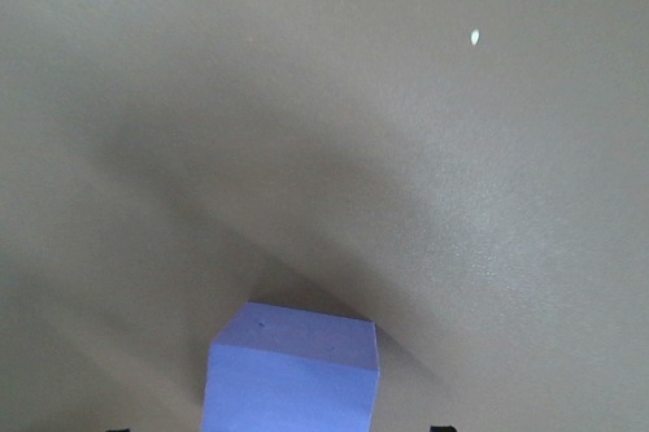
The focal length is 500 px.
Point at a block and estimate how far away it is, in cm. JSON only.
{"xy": [292, 374], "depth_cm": 17.0}
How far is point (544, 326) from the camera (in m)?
0.217
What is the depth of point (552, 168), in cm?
20.6
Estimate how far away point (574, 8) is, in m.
0.196
